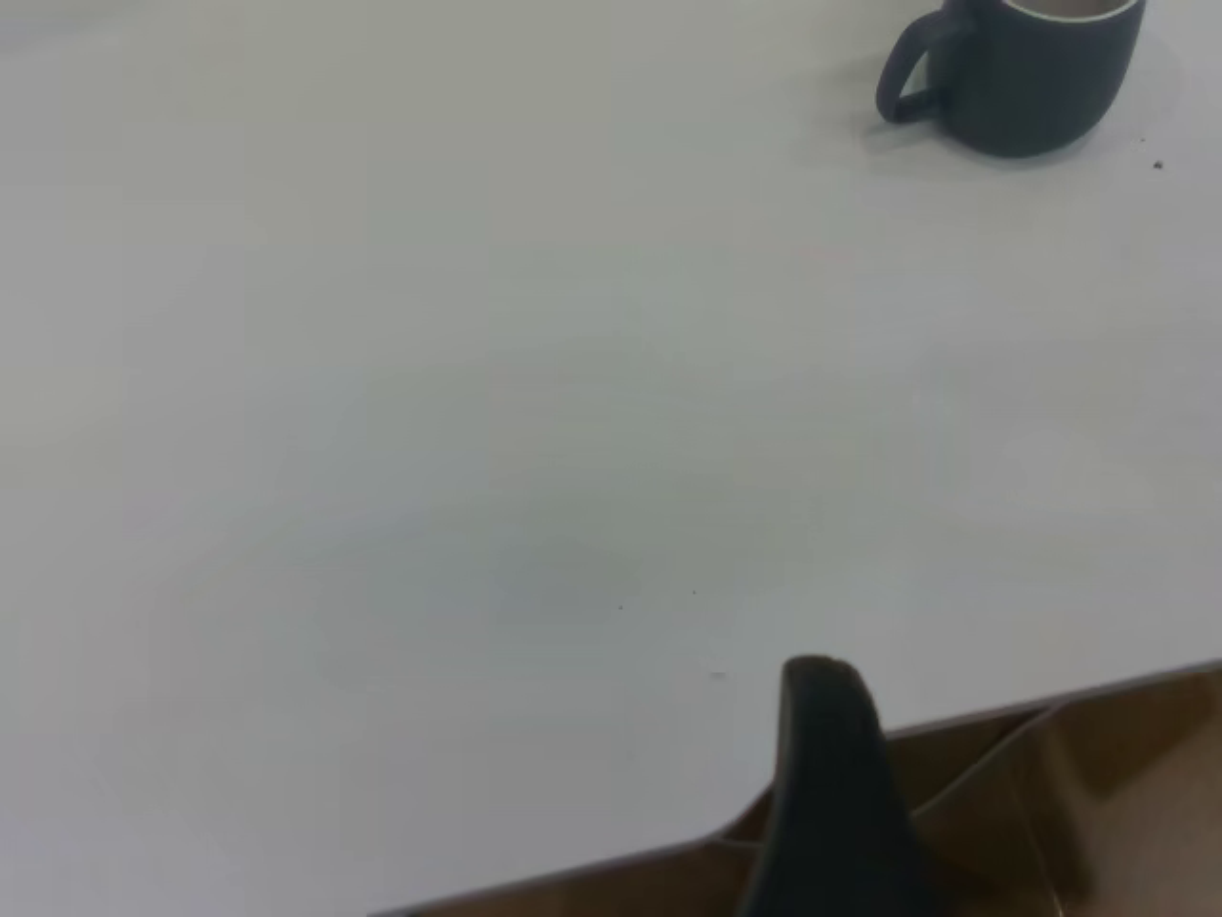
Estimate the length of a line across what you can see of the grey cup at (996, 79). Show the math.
True size ≈ 11.0 cm
Opposite edges: (881, 79), (1123, 79)
Size in the image = 1123 − 881 = 242 px
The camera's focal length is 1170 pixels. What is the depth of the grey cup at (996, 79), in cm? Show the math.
Distance = focal length × true size ÷ size in the image = 1170 × 11.0 ÷ 242 = 53.2 cm
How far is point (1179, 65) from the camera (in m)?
0.605
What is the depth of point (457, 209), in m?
0.571
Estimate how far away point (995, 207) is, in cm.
56.9
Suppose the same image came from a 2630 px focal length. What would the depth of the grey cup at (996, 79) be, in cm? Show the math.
Distance = focal length × true size ÷ size in the image = 2630 × 11.0 ÷ 242 = 119.5 cm
